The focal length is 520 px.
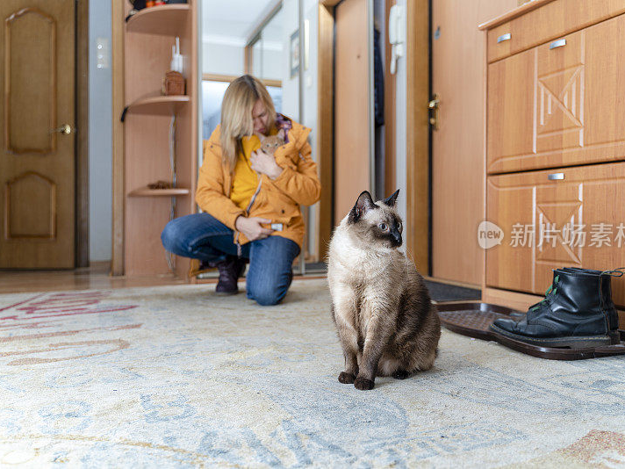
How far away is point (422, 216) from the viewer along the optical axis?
3.55m

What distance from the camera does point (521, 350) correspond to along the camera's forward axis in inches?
59.5

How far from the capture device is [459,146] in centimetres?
324

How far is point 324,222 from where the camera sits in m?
4.54

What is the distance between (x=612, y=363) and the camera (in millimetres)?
1397

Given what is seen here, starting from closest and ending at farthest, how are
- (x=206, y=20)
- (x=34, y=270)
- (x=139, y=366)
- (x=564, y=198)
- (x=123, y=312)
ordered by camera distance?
(x=139, y=366) < (x=564, y=198) < (x=123, y=312) < (x=206, y=20) < (x=34, y=270)

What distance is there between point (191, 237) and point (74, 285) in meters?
1.16

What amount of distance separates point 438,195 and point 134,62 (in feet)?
7.72

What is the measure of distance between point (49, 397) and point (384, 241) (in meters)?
0.81

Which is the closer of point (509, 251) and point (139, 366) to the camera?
point (139, 366)

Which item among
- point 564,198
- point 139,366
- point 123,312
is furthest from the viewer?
point 123,312

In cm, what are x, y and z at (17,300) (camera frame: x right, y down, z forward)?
(-147, 33, 259)

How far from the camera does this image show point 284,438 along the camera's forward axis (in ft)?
2.93

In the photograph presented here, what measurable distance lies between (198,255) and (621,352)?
6.26ft

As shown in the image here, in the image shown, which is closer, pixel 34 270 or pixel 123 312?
pixel 123 312

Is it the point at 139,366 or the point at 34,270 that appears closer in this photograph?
the point at 139,366

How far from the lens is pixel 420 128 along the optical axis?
3525mm

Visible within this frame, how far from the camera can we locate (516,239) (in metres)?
2.02

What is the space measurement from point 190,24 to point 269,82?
619mm

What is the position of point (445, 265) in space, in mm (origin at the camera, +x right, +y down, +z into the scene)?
(884, 207, 3417)

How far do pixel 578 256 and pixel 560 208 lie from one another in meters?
0.18

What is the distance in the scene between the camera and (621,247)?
1.61 meters

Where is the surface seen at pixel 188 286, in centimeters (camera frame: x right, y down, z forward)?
(-74, 31, 310)
